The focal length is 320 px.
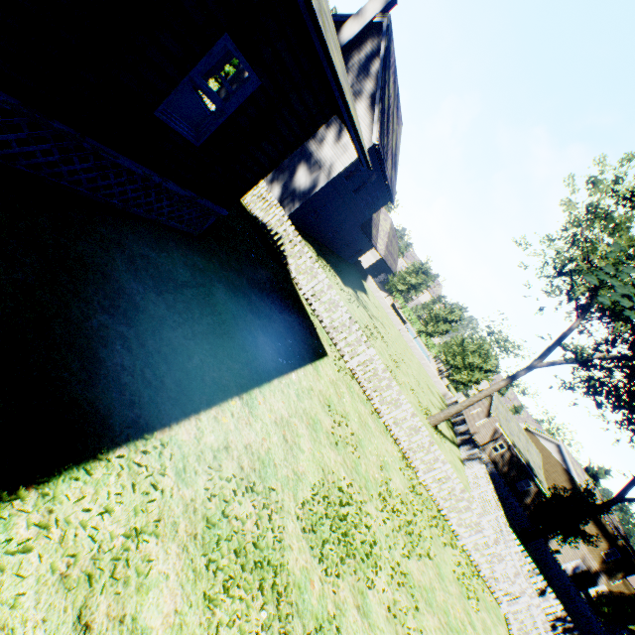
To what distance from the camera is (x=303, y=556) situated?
4.96 metres

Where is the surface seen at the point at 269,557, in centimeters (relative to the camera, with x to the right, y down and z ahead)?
(-67, 331, 439)

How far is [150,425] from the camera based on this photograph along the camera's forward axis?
4094 mm

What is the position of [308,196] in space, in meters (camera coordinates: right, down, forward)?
(-0.59, -7.57, 19.94)

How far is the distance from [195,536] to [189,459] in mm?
896

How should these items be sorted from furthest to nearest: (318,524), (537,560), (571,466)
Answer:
(571,466)
(537,560)
(318,524)

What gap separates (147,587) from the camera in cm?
307

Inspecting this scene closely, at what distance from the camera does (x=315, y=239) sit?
84.1 feet

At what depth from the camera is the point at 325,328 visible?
42.4 ft

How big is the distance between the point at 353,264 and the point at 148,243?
3622 centimetres

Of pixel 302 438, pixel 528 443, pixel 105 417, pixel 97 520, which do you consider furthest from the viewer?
pixel 528 443

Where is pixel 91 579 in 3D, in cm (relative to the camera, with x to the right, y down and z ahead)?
(-194, 225, 273)

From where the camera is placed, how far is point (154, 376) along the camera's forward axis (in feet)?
15.1

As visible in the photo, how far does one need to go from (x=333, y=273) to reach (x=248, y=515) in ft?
66.3

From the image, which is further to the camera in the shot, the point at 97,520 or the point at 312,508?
the point at 312,508

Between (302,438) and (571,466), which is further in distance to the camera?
(571,466)

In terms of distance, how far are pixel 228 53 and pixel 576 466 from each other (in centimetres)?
5645

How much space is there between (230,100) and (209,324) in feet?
13.6

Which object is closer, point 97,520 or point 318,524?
point 97,520

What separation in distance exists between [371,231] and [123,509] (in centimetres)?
3399

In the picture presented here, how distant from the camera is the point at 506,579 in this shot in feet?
39.7

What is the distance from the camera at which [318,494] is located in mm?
6227

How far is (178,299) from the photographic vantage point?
6.12 meters
